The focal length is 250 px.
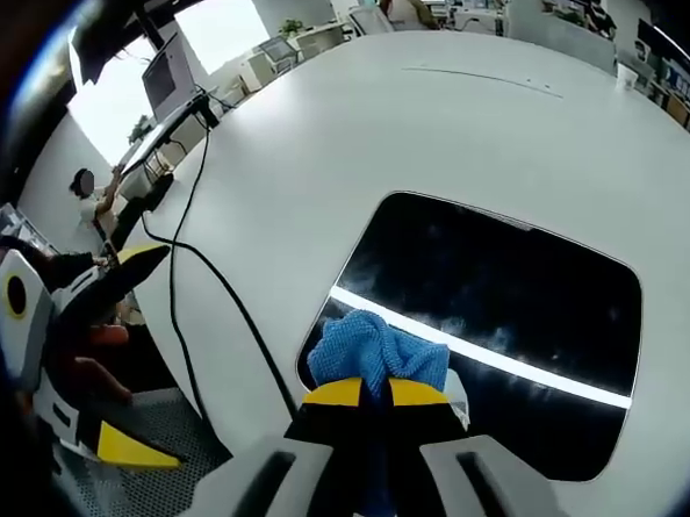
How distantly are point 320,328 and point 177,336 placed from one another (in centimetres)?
16.7

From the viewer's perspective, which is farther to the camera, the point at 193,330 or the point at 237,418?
the point at 193,330

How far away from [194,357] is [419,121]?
33.7 cm

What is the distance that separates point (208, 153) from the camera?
0.417 metres

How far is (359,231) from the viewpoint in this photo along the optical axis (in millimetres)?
183

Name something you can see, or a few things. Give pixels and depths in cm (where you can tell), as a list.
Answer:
- dark rectangular mirror [500, 294]
- blue cleaning cloth [375, 351]: 11.0 cm

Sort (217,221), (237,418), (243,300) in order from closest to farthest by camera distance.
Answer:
1. (237,418)
2. (243,300)
3. (217,221)

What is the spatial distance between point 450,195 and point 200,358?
9.86 inches

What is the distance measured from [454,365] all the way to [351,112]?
32.5 cm

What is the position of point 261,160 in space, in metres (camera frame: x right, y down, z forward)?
(-0.113, -0.131, 0.297)

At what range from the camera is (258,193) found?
0.257m

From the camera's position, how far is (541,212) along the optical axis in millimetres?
142

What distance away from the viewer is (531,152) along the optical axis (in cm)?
17.3

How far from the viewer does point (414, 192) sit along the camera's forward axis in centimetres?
18.2

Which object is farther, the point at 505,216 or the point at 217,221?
the point at 217,221

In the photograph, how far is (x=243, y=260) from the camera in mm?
210

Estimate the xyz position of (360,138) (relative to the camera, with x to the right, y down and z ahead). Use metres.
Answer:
(0.016, -0.135, 0.252)

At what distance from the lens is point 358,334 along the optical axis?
11.5 cm
